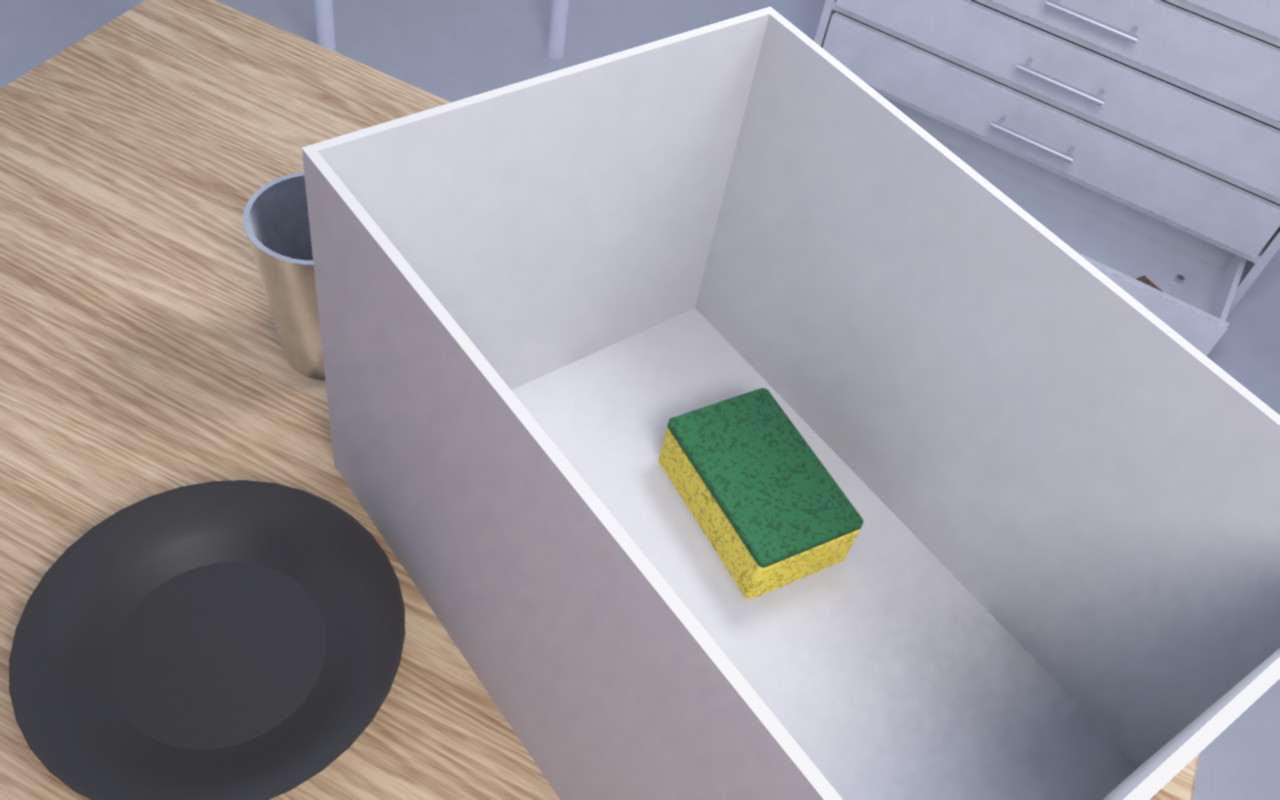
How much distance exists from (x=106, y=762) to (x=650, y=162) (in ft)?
1.281

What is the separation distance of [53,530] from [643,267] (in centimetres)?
34.9

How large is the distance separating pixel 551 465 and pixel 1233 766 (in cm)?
119.6

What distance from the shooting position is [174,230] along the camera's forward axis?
2.426 feet

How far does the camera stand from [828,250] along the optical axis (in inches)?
24.69

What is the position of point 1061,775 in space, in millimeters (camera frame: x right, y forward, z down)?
(212, 580, 189)

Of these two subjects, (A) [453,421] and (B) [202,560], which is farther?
(B) [202,560]

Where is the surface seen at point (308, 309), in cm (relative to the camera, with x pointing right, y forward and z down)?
(-17.9, 62.3, -4.9)

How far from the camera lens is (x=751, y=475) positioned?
2.048 feet

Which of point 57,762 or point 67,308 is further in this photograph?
point 67,308

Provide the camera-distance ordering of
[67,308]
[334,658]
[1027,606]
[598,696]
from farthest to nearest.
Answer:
1. [67,308]
2. [1027,606]
3. [334,658]
4. [598,696]

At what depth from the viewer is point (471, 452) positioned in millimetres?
452

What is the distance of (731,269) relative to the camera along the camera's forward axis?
27.83 inches

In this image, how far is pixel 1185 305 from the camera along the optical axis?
5.352 ft

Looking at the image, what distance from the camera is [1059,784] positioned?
1.891ft

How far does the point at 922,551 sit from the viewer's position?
0.657 meters

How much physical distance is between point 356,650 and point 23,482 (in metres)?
0.208
